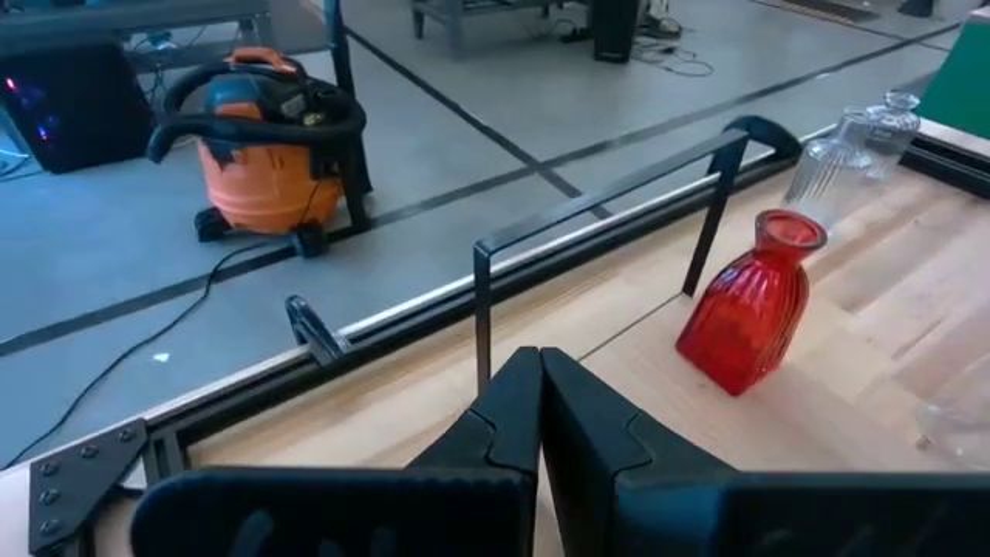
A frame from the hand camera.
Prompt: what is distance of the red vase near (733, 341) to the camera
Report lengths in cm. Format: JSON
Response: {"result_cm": 31.2}

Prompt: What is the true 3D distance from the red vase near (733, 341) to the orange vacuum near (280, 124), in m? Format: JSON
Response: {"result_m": 1.579}

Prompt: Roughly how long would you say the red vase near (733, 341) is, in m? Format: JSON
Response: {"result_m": 0.115}

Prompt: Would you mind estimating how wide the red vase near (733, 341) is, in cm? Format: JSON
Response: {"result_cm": 5.3}

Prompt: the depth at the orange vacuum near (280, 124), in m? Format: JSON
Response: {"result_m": 1.551}

